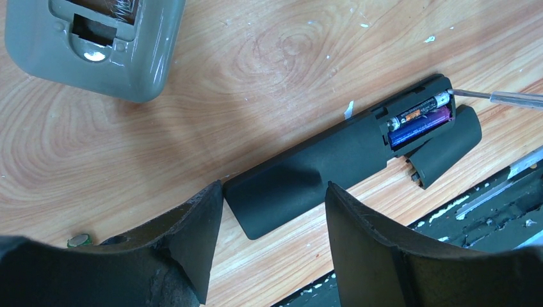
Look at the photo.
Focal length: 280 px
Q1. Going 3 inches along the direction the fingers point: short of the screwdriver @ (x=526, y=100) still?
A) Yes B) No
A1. B

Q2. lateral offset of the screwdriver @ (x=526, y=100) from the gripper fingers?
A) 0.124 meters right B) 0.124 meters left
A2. A

